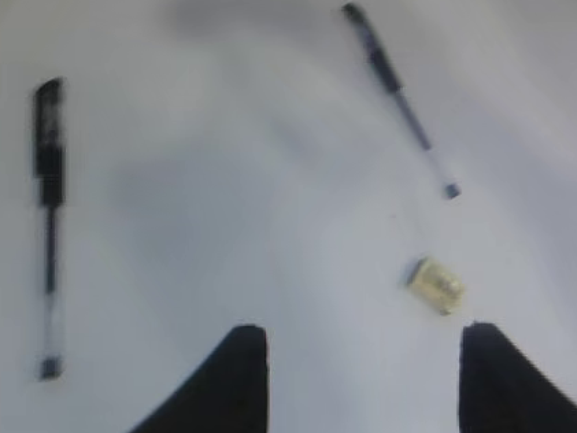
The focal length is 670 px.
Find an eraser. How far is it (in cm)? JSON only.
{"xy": [436, 285], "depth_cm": 42.4}
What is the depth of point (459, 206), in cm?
45.2
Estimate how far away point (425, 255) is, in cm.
42.9
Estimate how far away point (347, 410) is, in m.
0.375
